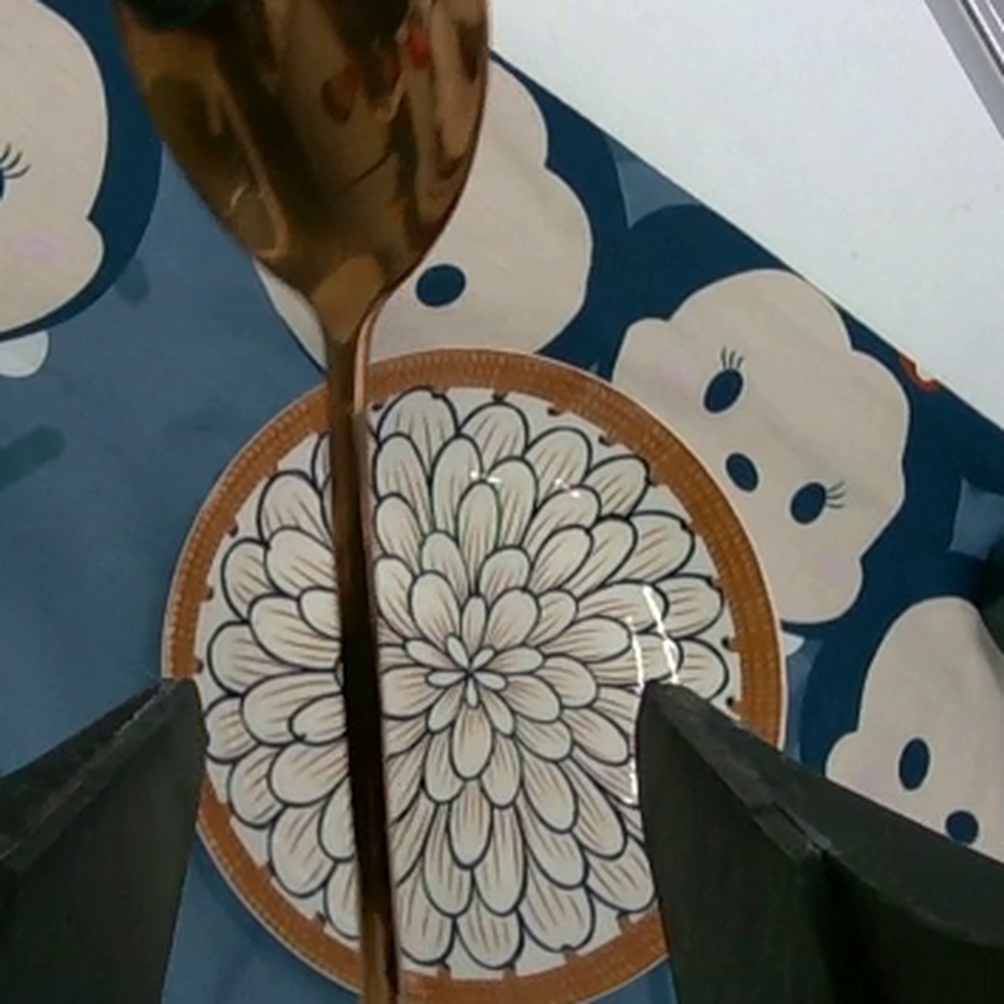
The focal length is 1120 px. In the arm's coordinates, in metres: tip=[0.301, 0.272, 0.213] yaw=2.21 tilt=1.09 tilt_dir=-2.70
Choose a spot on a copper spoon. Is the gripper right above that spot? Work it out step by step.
Copper spoon: at (319, 103)
Going straight down, the gripper lands at: (195, 742)
Offset right in the image ≈ -0.023 m (as if seen from straight overhead; perspective puts the point's pixel right of the landing spot)
Offset up in the image ≈ 0.060 m
Image right, in the arm's axes = (cos(yaw), sin(yaw)) = (cos(2.21), sin(2.21)) = (-0.597, 0.803)
Image up, in the arm's axes = (-sin(yaw), cos(yaw)) = (-0.803, -0.597)
Move = offset right · image right + offset up · image up = -0.023 · (-0.597, 0.803) + 0.060 · (-0.803, -0.597) = (-0.034, -0.054) m
Target = tip + move = (0.301, 0.272) + (-0.034, -0.054) = (0.267, 0.218) m
Distance to move = √((-0.034)² + (-0.054)²) = 0.064 m
Lined up (within 0.02 m)? 0.064 ≥ 0.02, so no
